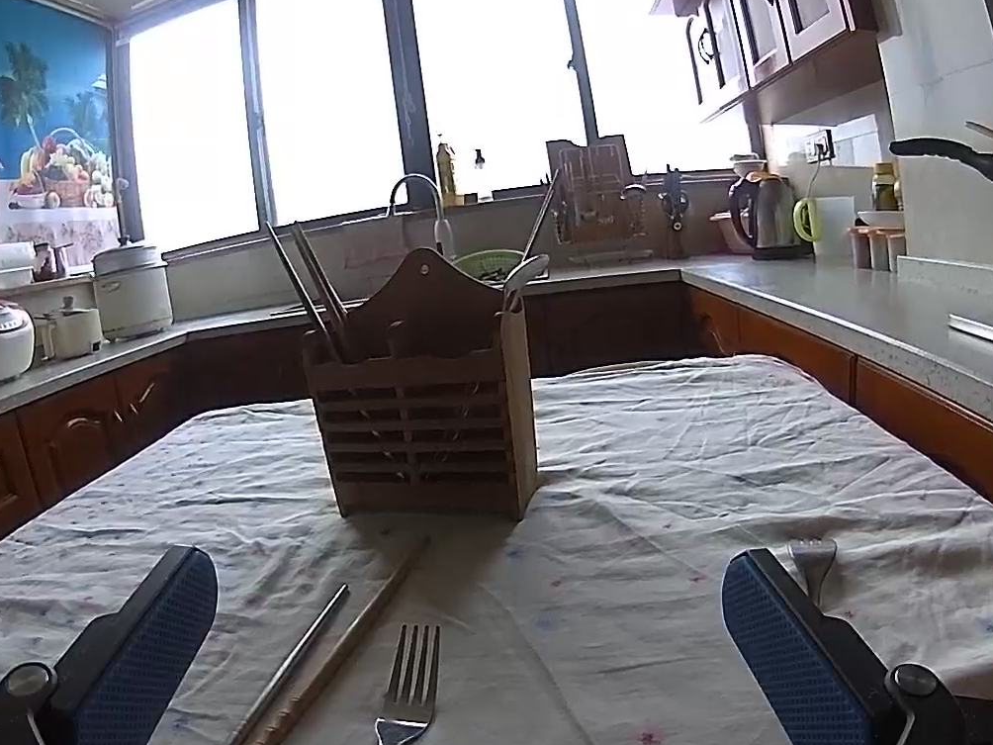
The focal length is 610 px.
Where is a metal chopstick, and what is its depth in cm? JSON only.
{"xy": [246, 724], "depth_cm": 22.0}
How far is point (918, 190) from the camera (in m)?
0.79
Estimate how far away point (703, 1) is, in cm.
152.8
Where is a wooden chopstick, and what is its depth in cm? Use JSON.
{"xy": [320, 675], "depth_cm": 25.2}
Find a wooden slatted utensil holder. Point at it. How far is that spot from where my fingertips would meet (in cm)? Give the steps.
Where the fingertips would meet: at (470, 541), depth: about 12.9 cm
Wooden slatted utensil holder: at (426, 413), depth: about 40.6 cm
Forward = object depth - fingertip depth = 40.6 - 12.9 = 27.7 cm
Right of the fingertips: about -2.7 cm
Down from the fingertips: about -1.0 cm
Distance = sqrt(forward^2 + right^2 + down^2) = sqrt(27.7^2 + (-2.7)^2 + (-1.0)^2) = 27.8 cm
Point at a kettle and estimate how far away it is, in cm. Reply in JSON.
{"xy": [770, 215], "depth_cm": 145.9}
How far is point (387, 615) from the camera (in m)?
0.30
